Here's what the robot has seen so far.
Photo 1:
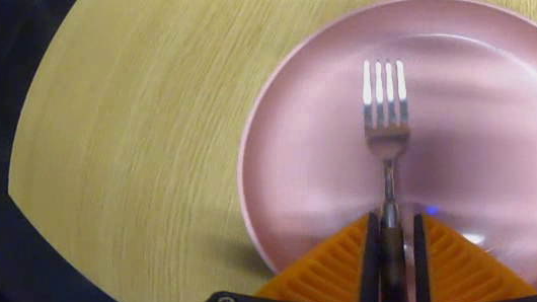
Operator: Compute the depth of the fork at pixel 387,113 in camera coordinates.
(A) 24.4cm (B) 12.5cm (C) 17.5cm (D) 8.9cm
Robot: C
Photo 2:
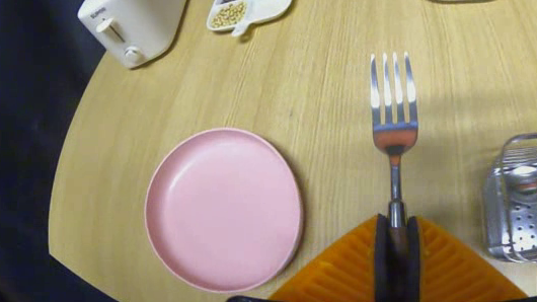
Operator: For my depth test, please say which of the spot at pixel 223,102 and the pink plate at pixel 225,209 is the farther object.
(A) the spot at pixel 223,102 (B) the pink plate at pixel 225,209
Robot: A
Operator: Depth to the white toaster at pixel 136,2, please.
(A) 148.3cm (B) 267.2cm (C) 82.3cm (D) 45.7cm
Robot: D
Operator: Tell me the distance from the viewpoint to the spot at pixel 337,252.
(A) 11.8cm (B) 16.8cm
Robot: A
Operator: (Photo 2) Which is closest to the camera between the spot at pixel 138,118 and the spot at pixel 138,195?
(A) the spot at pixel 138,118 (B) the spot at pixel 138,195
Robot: B
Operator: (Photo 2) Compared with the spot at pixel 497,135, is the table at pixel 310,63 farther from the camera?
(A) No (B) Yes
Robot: B
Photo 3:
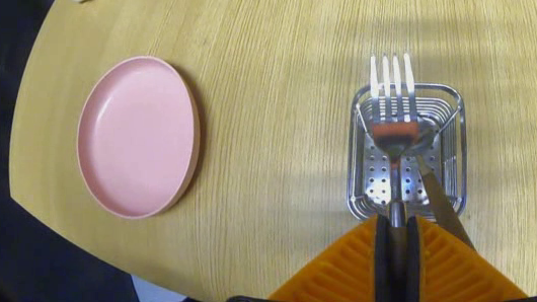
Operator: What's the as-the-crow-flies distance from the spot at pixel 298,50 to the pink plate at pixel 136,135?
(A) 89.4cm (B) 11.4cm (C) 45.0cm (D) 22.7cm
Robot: D
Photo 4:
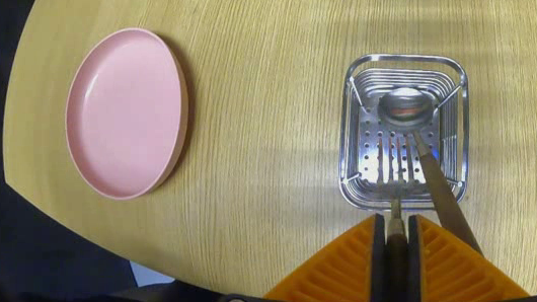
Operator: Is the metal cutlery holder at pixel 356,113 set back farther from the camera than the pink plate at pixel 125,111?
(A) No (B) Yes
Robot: A
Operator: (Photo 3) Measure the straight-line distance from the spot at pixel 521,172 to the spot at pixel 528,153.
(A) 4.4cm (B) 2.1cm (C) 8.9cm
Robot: B
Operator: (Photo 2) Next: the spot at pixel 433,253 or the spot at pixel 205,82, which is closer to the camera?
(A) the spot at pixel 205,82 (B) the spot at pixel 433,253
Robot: B
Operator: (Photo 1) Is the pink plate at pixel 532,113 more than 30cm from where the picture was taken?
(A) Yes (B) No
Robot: B
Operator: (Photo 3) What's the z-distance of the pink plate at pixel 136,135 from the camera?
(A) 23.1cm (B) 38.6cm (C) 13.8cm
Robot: B
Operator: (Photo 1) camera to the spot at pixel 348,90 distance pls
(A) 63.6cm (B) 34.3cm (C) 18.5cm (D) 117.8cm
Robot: C
